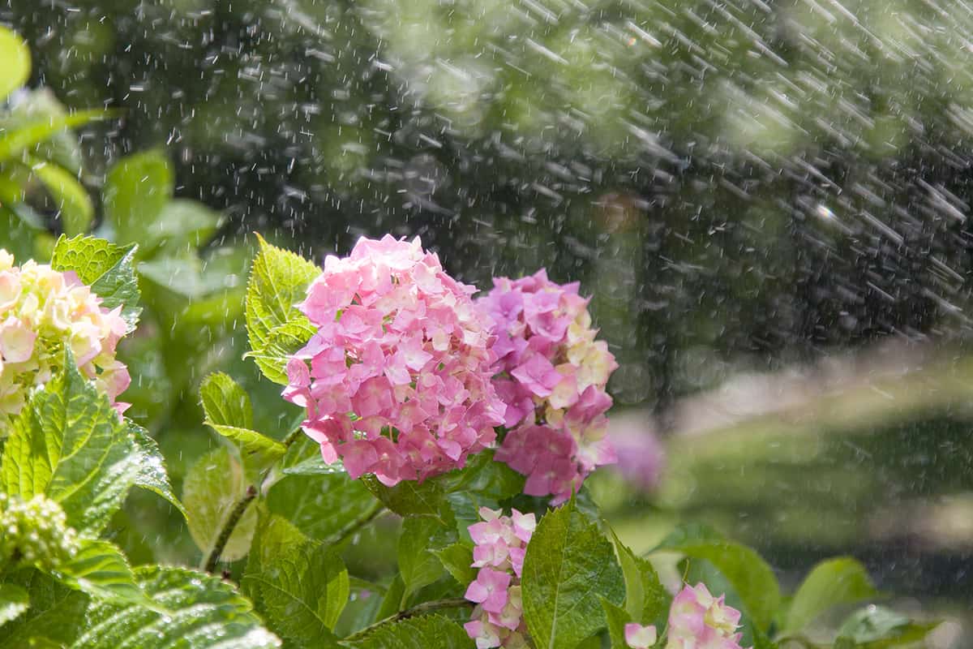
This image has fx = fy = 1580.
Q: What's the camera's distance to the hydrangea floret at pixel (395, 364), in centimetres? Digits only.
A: 92.2
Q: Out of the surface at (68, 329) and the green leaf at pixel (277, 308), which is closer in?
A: surface at (68, 329)
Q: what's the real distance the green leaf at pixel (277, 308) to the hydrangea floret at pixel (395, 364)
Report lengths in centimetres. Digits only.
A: 11.9
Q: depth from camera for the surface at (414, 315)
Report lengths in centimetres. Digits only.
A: 93.1
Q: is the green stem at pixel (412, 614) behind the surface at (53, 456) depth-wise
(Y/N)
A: Y
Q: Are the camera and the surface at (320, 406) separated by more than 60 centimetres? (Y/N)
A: Y
